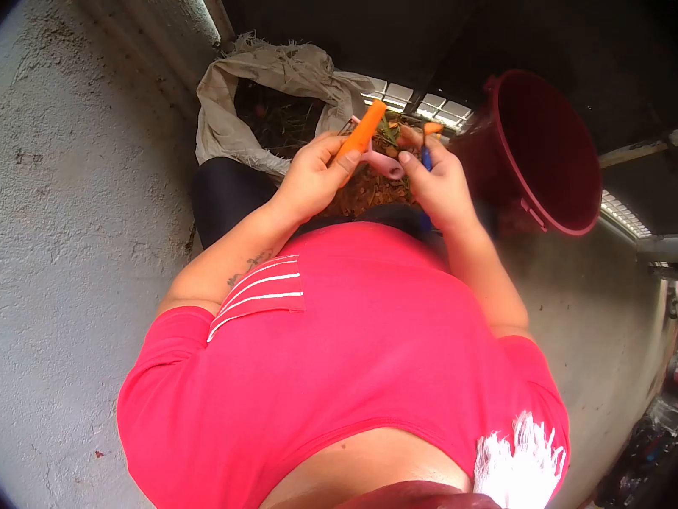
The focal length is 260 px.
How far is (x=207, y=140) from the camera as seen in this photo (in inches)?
21.68

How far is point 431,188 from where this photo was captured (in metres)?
0.27

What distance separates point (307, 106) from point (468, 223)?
0.59m

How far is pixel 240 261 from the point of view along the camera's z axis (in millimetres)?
312

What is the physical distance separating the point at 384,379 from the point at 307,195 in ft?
0.66

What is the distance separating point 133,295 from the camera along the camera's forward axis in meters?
0.56

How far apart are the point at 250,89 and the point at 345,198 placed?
0.50 m

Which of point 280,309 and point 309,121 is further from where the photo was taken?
point 309,121

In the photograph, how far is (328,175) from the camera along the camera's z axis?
11.15 inches

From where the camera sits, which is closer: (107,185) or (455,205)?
(455,205)

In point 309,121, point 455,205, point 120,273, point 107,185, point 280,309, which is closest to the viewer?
point 280,309

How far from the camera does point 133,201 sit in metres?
0.52

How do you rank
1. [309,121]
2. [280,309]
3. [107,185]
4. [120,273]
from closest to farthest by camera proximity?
1. [280,309]
2. [107,185]
3. [120,273]
4. [309,121]

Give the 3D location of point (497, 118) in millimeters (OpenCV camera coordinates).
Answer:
(326, -275, 406)

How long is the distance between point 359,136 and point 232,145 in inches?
15.52

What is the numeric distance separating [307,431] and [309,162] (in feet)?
0.86

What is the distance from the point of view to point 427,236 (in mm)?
377

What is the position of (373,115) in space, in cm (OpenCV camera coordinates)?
(3.9, -15.3, 25.7)

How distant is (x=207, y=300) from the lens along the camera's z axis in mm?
315

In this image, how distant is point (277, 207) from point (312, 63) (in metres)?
0.49

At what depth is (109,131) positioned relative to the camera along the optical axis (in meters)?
0.36

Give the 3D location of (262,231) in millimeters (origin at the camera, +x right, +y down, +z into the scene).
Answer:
(-90, -27, 298)
